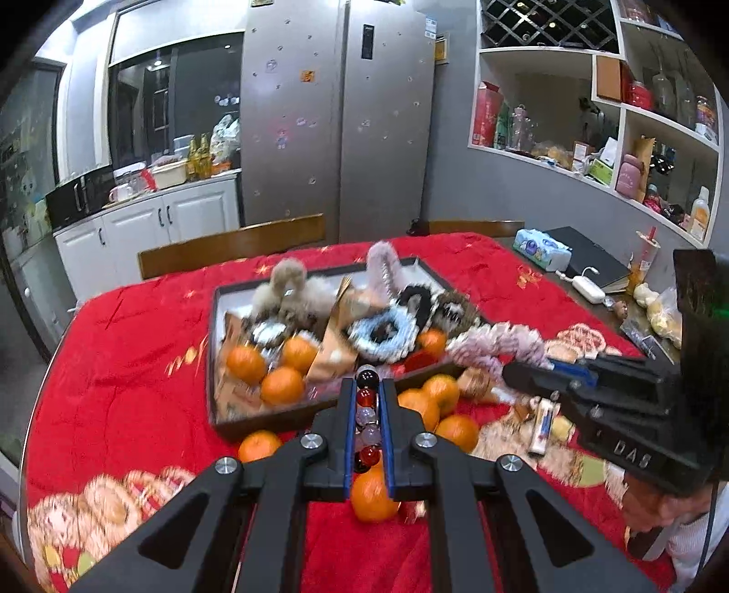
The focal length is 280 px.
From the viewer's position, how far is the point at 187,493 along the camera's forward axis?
52 millimetres

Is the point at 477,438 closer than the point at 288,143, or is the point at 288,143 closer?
the point at 477,438

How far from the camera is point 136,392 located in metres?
0.229

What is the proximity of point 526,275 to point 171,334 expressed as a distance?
63.1 cm

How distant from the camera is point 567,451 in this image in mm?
206

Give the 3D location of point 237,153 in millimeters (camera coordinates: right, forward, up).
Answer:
(-769, 1347, 960)

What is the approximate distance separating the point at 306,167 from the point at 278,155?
0.138 meters

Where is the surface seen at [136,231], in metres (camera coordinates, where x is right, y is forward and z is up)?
(-1.319, 1.149, 0.474)

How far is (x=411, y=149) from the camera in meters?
1.190

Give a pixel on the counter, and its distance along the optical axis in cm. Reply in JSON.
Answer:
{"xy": [137, 365], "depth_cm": 25.7}

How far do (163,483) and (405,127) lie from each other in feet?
4.745

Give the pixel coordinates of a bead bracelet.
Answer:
(367,413)

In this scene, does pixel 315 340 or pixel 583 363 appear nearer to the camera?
pixel 583 363

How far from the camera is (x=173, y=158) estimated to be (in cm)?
115.9

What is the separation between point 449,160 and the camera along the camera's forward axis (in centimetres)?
117.6

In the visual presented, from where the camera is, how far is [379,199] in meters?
1.290

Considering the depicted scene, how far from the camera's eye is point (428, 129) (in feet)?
3.778

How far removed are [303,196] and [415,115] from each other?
677 millimetres

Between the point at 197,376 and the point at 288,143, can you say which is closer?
the point at 197,376
